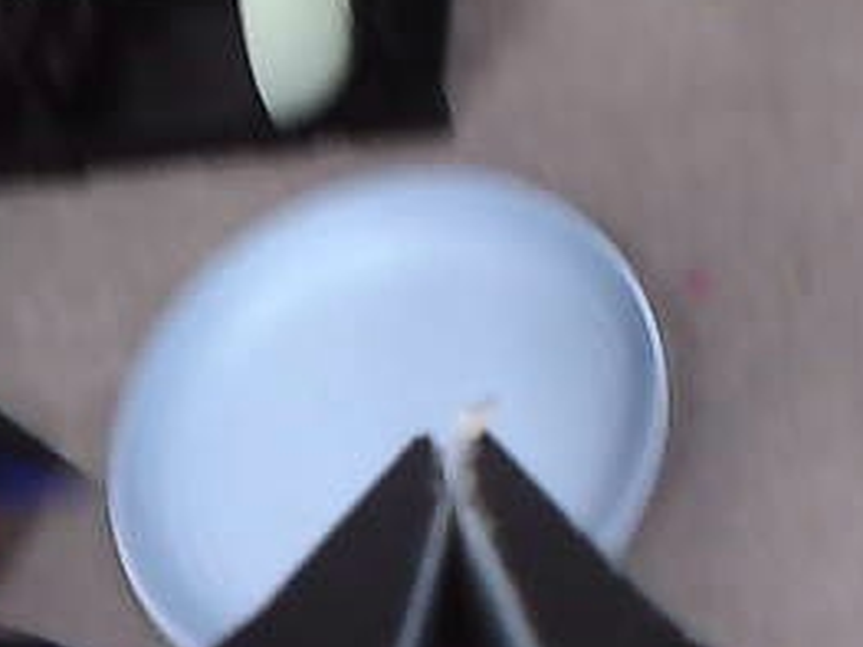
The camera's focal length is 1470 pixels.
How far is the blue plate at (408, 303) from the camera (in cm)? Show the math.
Physical span ≈ 19.8 cm
Opposite edges: (112, 456), (654, 323)
Span in pixels = √((654 − 112)² + (456 − 323)²) = 558 px
Depth = focal length × physical span / span in pixels = 1470 × 19.8 / 558 = 52.2 cm
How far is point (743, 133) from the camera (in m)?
0.56
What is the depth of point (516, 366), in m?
0.53
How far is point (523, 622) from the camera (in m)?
0.09
